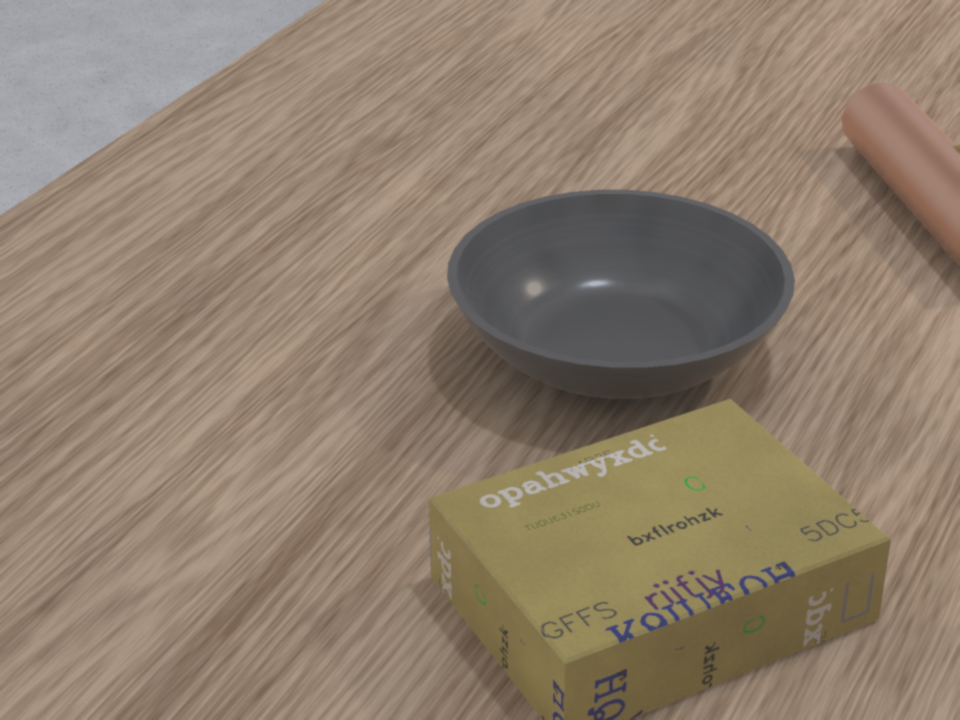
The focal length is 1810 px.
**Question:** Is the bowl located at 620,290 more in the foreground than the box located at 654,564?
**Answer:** no

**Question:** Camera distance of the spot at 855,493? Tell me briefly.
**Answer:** The distance between the lens and the spot at 855,493 is 50.6 cm.

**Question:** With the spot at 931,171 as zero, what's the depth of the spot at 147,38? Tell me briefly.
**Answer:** Measured from the camera, the spot at 147,38 sits behind the spot at 931,171 by 194.0 cm.

